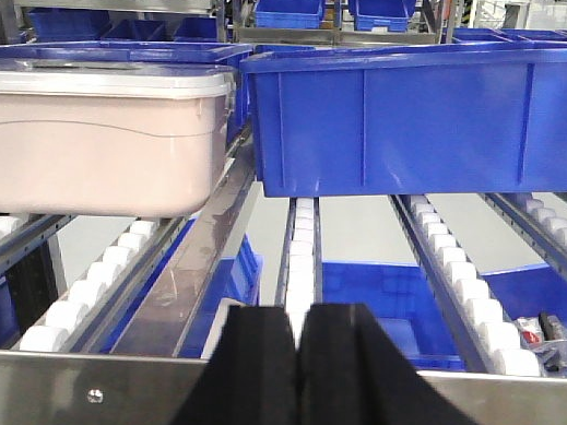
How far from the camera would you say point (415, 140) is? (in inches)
Approximately 25.4 inches.
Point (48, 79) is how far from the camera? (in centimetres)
The depth is 50.2 centimetres.
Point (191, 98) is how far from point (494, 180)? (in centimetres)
They're about 38.1 centimetres apart.
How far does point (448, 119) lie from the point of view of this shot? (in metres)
About 0.633 metres from the camera.
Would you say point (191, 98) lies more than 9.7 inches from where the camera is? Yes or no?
Yes.
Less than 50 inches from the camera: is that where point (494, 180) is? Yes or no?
Yes.
